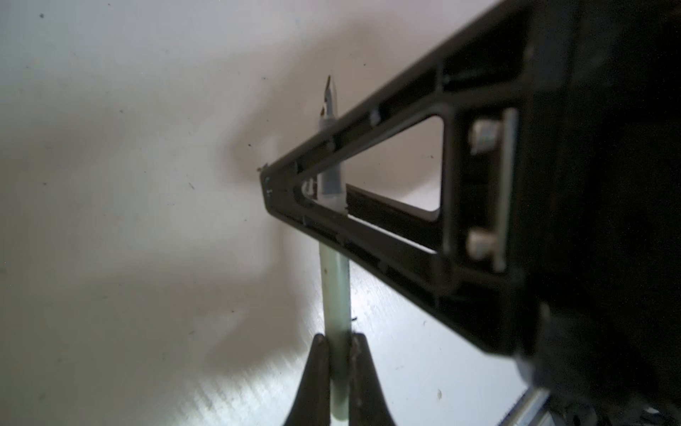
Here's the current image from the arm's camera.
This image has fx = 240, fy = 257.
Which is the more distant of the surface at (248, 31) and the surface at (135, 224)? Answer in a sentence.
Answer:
Out of the surface at (248, 31) and the surface at (135, 224), the one further from the camera is the surface at (248, 31).
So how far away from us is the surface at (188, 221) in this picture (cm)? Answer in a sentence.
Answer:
The range from the camera to the surface at (188, 221) is 11.2 cm.
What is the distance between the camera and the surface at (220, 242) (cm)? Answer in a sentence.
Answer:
The estimated depth of the surface at (220, 242) from the camera is 11.6 cm.
